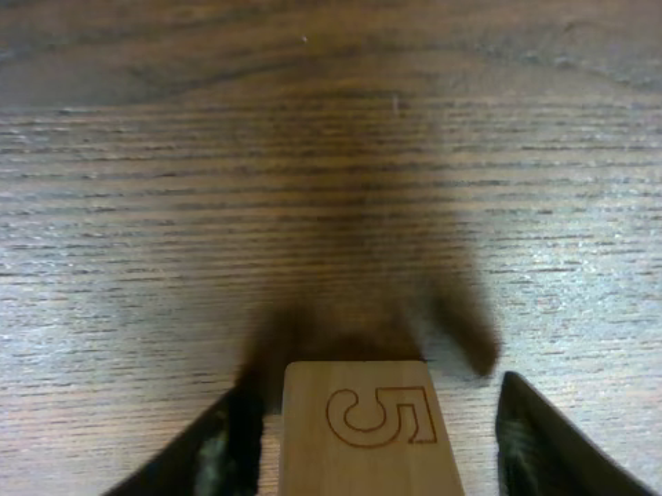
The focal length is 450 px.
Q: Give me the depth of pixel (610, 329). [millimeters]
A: 91 mm
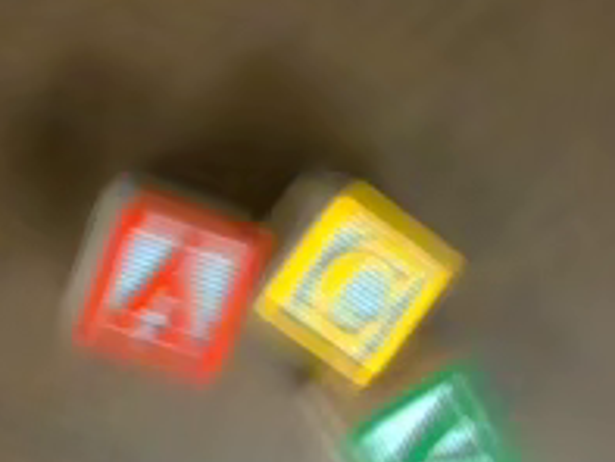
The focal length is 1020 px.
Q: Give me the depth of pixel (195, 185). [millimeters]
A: 230 mm
